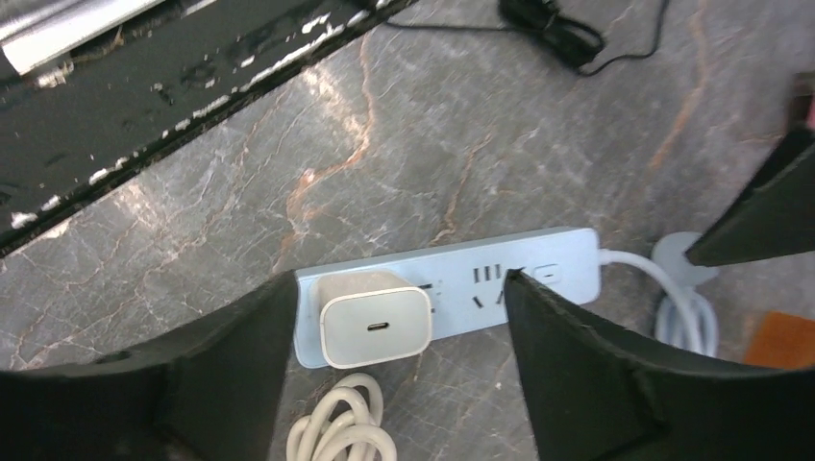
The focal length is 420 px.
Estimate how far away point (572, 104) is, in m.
0.255
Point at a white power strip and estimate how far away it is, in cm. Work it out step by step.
Pixel: (459, 271)
Opposite edges: (438, 247), (453, 334)
Span in pixels = √((453 − 438)² + (334 − 247)²) = 88 px
Real span ≈ 4.6 cm
Depth = focal length × real span / span in pixels = 420 × 4.6 / 88 = 22.0 cm
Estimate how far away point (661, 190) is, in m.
0.286
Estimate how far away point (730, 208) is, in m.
0.208
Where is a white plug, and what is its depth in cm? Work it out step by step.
Pixel: (375, 307)
Opposite edges: (320, 324), (431, 307)
Span in pixels = √((431 − 320)² + (324 − 307)²) = 112 px
Real span ≈ 4.2 cm
Depth = focal length × real span / span in pixels = 420 × 4.2 / 112 = 15.8 cm
